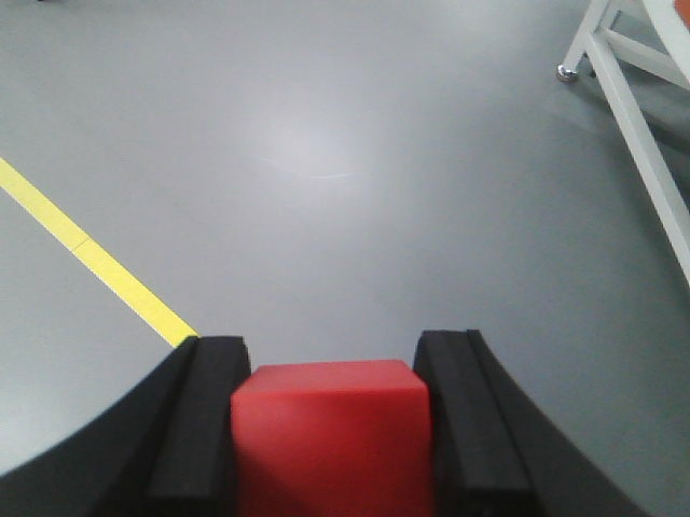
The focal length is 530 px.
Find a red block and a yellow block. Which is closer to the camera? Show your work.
Red block: at (331, 436), depth ≈ 9.5 cm
Yellow block: at (76, 239), depth ≈ 128.8 cm
Depths: 9.5 < 128.8
Answer: red block
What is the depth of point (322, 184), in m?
1.393
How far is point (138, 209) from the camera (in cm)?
133.7
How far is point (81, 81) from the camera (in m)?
1.577
